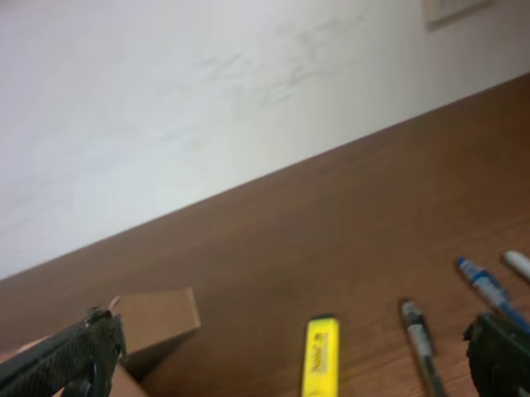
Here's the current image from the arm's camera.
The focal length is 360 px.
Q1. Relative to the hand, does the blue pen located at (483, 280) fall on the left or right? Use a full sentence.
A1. Relative to the end effector, the blue pen located at (483, 280) falls on the right.

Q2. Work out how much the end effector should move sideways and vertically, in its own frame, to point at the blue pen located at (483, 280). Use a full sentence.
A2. Aligning the claw with the blue pen located at (483, 280) in the tool frame takes 15.0 cm right and 10.8 cm down.

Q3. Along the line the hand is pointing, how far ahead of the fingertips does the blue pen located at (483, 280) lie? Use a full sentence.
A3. The forward offset of the blue pen located at (483, 280) from the gripper's fingertips along the approach axis is 16.1 cm.

